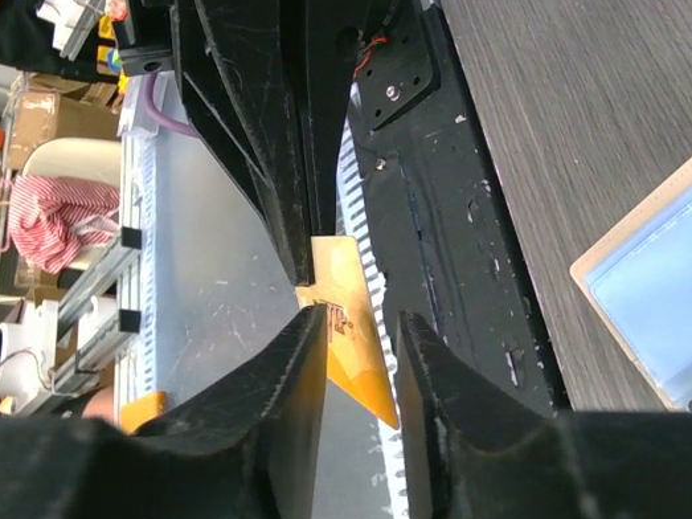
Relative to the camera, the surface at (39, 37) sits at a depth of 138 centimetres.
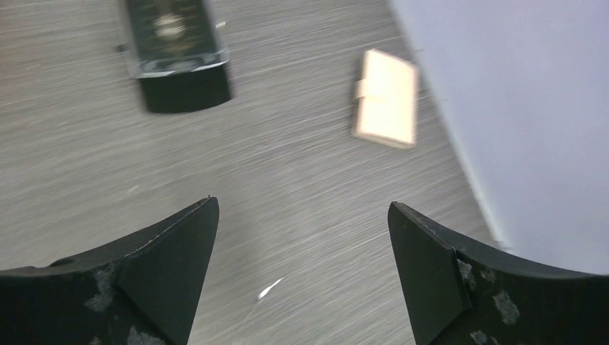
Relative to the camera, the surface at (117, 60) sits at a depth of 32 centimetres.
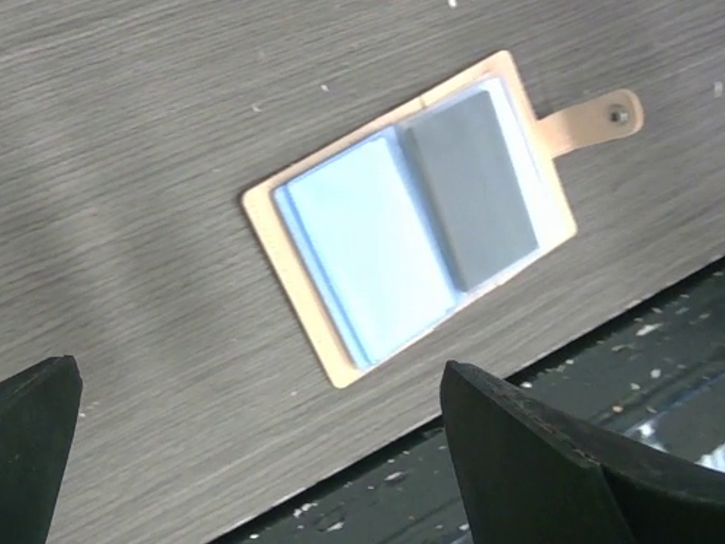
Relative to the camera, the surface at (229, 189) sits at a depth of 27 centimetres.
